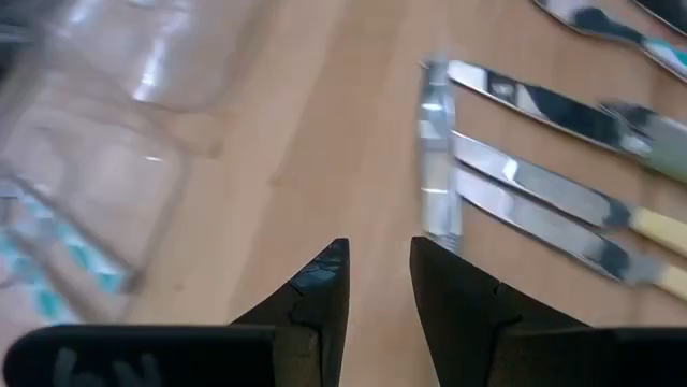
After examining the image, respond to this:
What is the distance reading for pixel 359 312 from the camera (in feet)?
0.586

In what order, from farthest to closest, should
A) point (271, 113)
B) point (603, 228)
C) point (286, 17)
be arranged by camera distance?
point (286, 17) → point (271, 113) → point (603, 228)

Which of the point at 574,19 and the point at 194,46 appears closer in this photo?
the point at 574,19

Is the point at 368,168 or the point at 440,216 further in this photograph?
the point at 368,168

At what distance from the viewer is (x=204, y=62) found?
0.855 ft

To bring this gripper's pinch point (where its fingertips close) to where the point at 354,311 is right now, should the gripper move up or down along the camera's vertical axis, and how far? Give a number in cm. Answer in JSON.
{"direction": "down", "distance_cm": 4.0}

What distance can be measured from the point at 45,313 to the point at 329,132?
0.679 feet

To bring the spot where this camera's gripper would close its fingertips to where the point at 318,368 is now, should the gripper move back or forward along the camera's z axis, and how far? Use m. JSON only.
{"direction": "back", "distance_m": 0.052}

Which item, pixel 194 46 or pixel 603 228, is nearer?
pixel 603 228

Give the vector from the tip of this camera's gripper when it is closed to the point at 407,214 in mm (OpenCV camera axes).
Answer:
(23, -9, 79)

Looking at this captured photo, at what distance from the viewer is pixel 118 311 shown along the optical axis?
209mm

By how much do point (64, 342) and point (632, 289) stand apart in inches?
7.82

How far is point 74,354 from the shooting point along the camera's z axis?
35 millimetres

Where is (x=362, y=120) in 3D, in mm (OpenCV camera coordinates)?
(10, -46, 213)

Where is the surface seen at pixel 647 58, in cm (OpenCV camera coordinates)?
(16.1, -7.4, 18.4)

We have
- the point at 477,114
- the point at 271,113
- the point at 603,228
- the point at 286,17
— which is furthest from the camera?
the point at 286,17

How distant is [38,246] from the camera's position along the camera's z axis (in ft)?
0.777

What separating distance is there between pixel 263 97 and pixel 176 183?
82 mm

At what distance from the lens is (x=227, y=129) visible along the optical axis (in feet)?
0.772

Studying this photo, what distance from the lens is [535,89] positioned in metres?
0.191

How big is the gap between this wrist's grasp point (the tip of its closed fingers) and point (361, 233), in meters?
0.082

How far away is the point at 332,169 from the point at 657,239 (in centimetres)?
16.0

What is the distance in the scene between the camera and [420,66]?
21.5cm

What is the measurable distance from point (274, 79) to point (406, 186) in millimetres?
121

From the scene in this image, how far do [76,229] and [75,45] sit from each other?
0.179 metres

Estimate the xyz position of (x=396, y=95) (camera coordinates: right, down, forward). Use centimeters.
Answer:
(3.1, -6.2, 21.3)

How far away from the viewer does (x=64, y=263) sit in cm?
22.5
